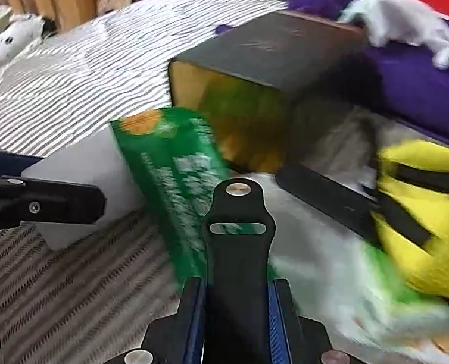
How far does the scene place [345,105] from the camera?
0.242 metres

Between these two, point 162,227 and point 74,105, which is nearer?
point 162,227

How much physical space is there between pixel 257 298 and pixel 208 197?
6.4 cm

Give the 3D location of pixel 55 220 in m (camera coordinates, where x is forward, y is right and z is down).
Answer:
(0.147, -0.073, 0.016)

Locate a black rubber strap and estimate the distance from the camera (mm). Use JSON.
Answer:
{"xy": [237, 267], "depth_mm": 118}

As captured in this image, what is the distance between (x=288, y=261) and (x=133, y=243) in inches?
3.07

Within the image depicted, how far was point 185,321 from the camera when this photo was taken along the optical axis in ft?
0.298

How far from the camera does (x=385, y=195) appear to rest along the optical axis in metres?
0.132

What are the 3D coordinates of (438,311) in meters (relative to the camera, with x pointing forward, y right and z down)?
(0.115, 0.081, 0.048)

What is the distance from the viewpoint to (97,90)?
11.85 inches

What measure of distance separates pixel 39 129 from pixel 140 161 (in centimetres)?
14.4

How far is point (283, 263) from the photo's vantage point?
163mm

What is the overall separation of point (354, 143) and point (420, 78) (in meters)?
0.072

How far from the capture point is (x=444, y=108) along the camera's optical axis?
223 mm

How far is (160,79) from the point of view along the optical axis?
1.014ft

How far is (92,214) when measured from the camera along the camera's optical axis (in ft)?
0.533

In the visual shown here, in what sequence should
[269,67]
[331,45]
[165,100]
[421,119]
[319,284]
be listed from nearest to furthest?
1. [319,284]
2. [269,67]
3. [331,45]
4. [421,119]
5. [165,100]

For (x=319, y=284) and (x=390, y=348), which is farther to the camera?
(x=319, y=284)
